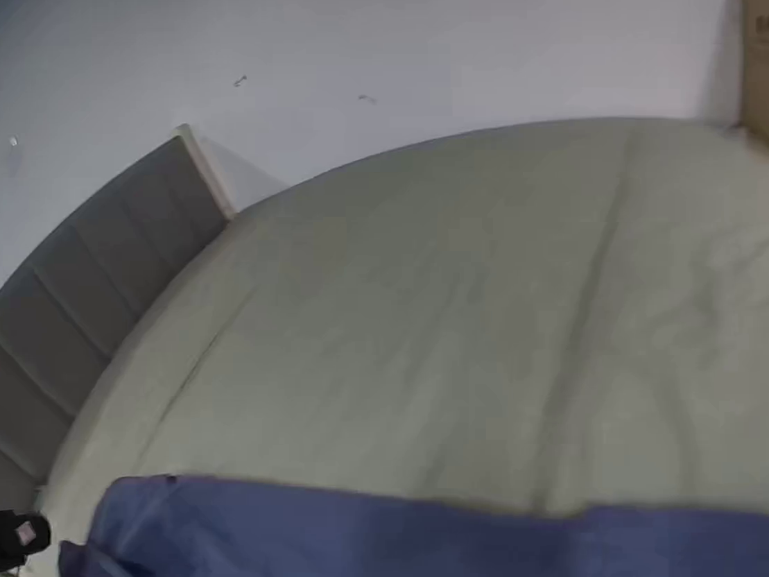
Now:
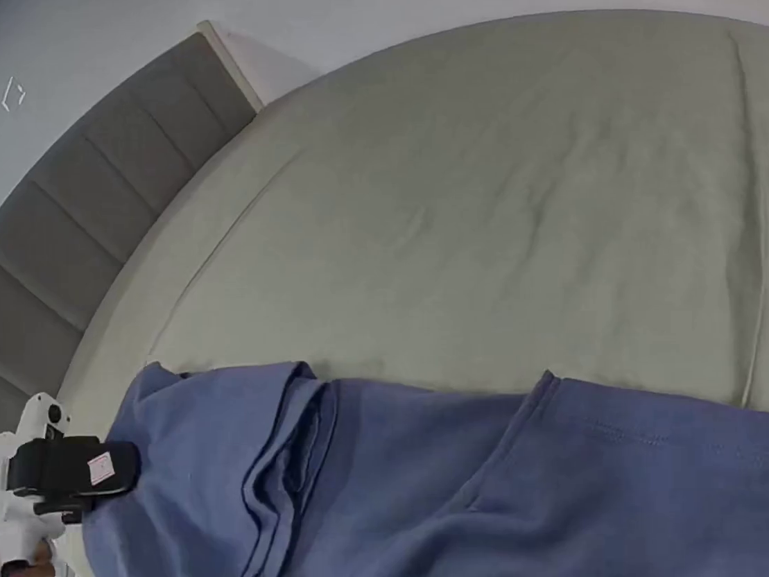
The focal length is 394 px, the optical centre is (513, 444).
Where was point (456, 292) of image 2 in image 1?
[358, 428]
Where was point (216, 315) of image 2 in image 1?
[197, 424]
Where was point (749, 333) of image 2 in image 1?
[550, 452]
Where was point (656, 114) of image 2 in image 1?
[533, 248]
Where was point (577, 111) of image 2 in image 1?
[470, 251]
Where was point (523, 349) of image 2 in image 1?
[395, 472]
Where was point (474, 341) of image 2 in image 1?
[366, 466]
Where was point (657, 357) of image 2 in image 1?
[478, 476]
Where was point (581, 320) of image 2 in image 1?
[433, 450]
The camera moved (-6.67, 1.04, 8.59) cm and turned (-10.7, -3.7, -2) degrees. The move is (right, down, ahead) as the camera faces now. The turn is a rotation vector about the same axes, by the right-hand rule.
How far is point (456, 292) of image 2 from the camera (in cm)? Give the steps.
Same point in image 1: (358, 428)
Lens distortion: too large to triangulate
Depth ≈ 19.4 cm
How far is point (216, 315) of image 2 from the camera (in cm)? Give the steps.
Same point in image 1: (197, 424)
Lens distortion: too large to triangulate
Depth ≈ 25.2 cm
